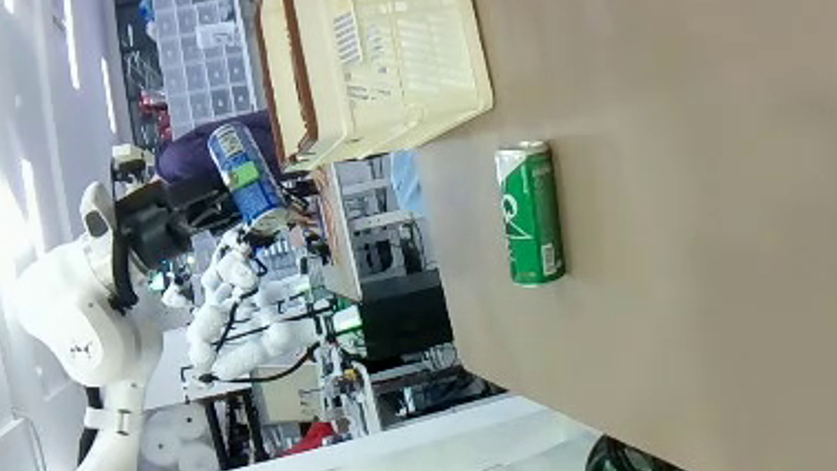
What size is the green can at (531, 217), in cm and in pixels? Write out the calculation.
Actual size ≈ 13.1 cm
Edge pixels: (521, 144), (542, 284)
Size in the image = sqrt((542 - 521)^2 + (284 - 144)^2) = 142 px
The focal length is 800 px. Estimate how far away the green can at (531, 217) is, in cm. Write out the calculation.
Distance = focal length * actual size / size in the image = 800 * 13.1 / 142 = 73.8 cm
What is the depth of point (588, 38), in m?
0.608
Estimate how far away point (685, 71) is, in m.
0.491
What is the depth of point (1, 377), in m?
3.346
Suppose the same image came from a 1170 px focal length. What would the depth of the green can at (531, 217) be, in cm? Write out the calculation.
Distance = focal length * actual size / size in the image = 1170 * 13.1 / 142 = 107.9 cm
